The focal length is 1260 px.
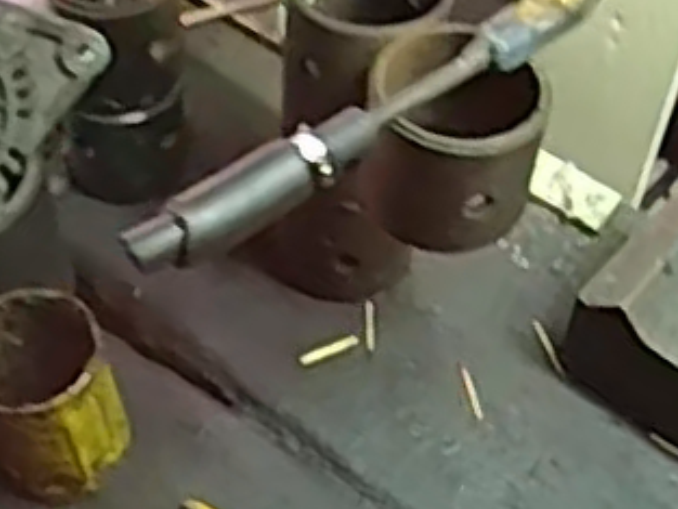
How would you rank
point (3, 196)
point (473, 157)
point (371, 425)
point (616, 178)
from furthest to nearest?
point (616, 178), point (371, 425), point (3, 196), point (473, 157)

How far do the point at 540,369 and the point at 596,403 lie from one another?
41 millimetres

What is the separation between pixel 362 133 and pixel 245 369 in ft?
0.873

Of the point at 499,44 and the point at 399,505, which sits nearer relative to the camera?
the point at 499,44

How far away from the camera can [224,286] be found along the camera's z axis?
0.833 meters

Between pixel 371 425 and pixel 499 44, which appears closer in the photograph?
pixel 499 44

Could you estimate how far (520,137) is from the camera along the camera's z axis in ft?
1.994

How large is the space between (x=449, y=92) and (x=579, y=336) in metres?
0.191

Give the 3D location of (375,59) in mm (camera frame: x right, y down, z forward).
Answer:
(18, -98, 627)

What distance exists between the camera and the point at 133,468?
747mm

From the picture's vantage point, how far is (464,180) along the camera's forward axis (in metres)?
0.613

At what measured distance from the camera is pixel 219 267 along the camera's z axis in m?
0.838

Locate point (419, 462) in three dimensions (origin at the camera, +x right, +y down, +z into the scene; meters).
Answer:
(0.048, 0.124, 0.749)

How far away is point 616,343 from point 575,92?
31.6 centimetres

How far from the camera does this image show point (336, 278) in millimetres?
798

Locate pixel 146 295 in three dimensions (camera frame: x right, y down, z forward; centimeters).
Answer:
(-12.7, 2.7, 83.2)

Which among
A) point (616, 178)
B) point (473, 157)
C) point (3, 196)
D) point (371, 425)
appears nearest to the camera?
point (473, 157)

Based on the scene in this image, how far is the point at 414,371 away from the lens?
785 millimetres

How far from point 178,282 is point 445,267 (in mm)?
176

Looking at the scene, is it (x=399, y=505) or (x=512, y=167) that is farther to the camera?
(x=399, y=505)

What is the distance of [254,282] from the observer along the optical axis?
830mm

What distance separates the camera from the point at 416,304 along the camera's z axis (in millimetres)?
815

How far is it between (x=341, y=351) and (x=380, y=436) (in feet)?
0.215
